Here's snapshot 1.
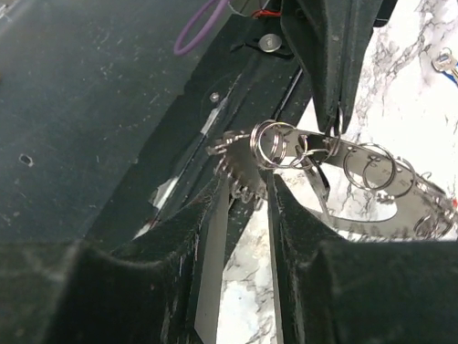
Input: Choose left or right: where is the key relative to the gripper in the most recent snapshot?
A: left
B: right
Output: B
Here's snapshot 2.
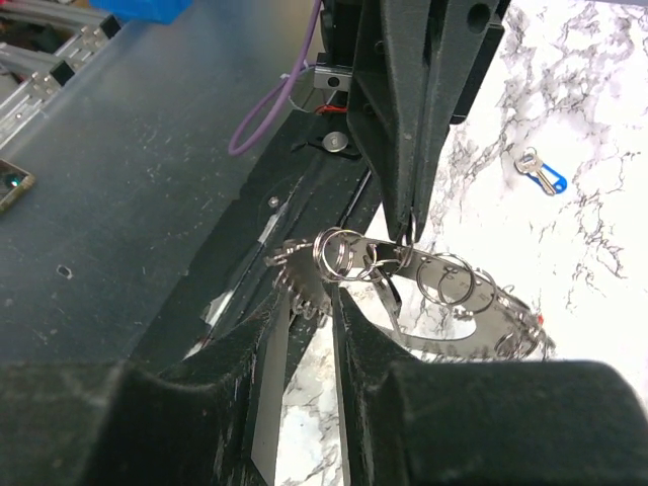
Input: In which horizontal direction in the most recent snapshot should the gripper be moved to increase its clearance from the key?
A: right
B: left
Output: B
